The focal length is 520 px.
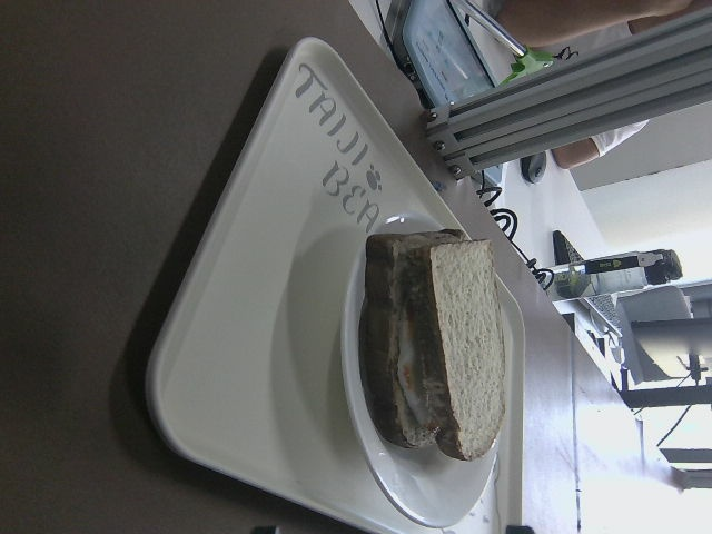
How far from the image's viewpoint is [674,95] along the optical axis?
0.38 metres

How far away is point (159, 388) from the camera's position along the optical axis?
0.678ft

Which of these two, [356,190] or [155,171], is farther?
[356,190]

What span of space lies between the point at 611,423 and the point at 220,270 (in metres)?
0.75

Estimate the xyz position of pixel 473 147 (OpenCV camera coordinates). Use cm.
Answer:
(10.5, -10.9, 46.4)

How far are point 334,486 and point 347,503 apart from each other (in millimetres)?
14

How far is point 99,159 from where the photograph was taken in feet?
0.70

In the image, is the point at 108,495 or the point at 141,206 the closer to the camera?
the point at 108,495

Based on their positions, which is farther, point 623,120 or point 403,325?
point 623,120

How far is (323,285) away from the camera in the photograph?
31.2 centimetres

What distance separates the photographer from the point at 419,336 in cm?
30.0

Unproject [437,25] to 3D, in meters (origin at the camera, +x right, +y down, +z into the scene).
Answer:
(0.119, -0.357, 0.754)

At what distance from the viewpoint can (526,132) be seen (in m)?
0.44

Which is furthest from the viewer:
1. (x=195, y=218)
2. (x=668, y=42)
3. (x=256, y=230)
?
(x=668, y=42)

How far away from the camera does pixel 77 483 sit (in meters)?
0.18

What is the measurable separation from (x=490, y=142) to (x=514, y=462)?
286 mm

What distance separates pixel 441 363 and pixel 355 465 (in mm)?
78

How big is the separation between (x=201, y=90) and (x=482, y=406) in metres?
0.25

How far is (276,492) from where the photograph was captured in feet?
0.77

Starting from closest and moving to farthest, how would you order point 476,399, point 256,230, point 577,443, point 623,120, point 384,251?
point 256,230 → point 384,251 → point 476,399 → point 623,120 → point 577,443

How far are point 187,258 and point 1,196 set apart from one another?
0.253 feet

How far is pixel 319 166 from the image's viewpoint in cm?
33.0

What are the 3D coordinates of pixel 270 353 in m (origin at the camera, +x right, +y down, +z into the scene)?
(-0.044, 0.044, 0.268)
